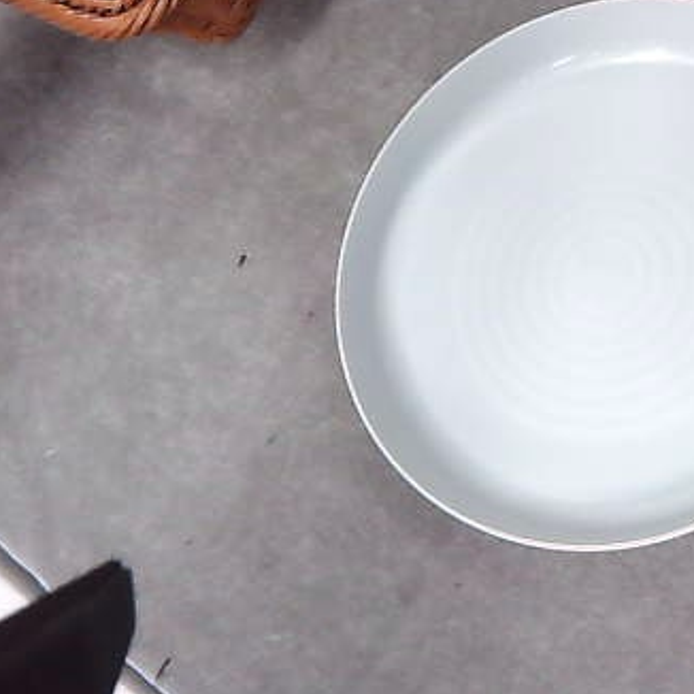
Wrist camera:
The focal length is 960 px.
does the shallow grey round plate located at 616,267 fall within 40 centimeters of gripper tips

Yes

